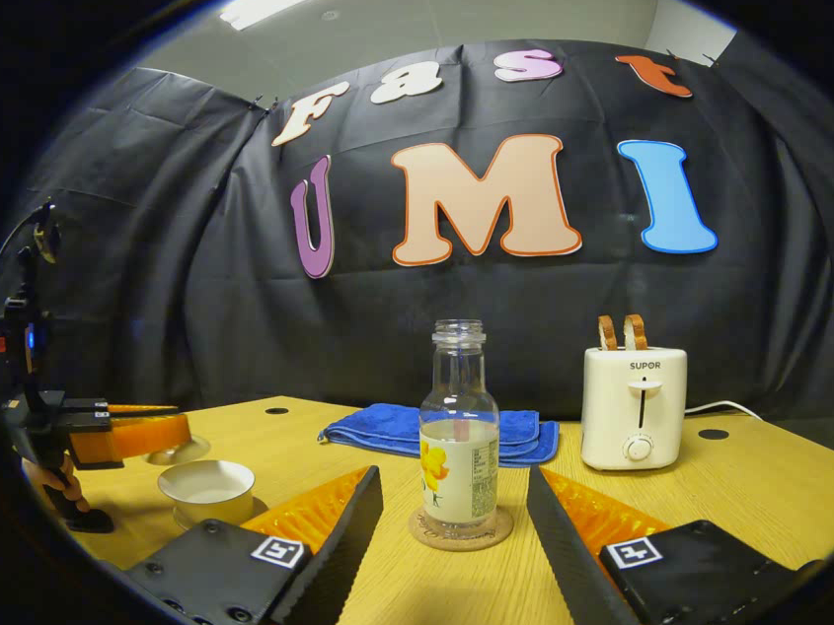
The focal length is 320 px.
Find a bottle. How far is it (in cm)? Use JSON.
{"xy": [458, 418], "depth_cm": 21.3}
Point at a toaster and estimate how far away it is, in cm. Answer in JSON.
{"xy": [634, 379], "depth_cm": 30.7}
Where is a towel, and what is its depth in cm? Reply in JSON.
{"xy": [379, 428], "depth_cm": 49.0}
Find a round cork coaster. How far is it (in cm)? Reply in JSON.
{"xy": [441, 541], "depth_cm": 21.4}
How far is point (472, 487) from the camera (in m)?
0.211
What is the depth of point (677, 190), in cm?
45.0
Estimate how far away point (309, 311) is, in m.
0.723
